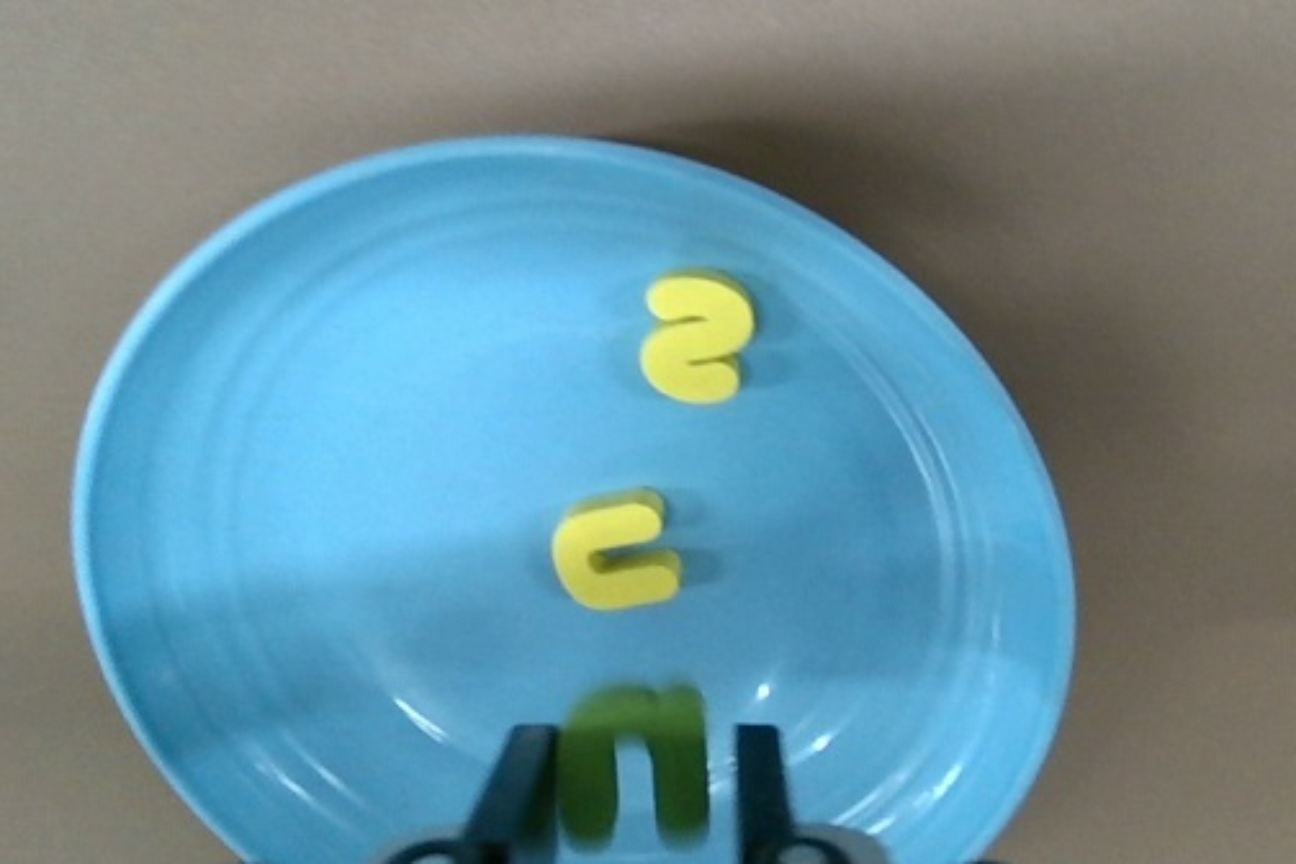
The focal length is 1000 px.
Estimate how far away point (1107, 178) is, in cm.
18.1
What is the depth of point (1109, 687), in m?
0.222
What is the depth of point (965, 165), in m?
0.181
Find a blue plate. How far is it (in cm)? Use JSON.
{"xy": [340, 525], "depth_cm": 20.9}
